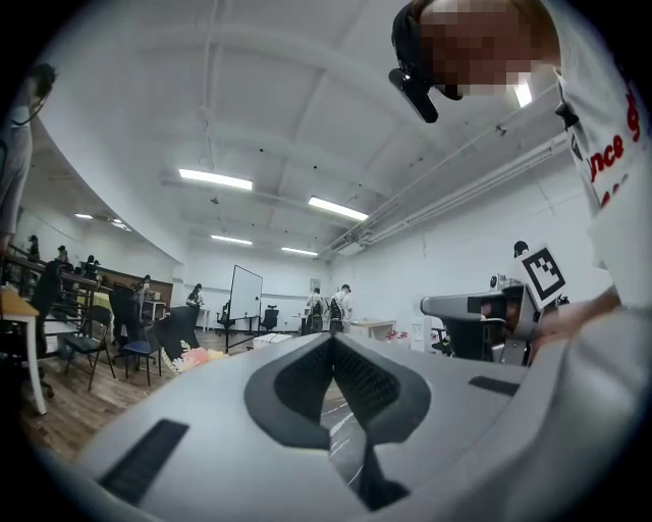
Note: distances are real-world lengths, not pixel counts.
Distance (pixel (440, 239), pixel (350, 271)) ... 3043 mm
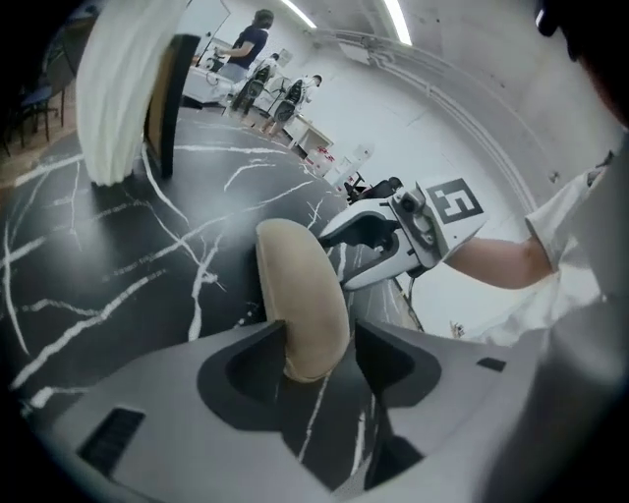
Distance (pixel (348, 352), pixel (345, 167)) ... 3139 mm
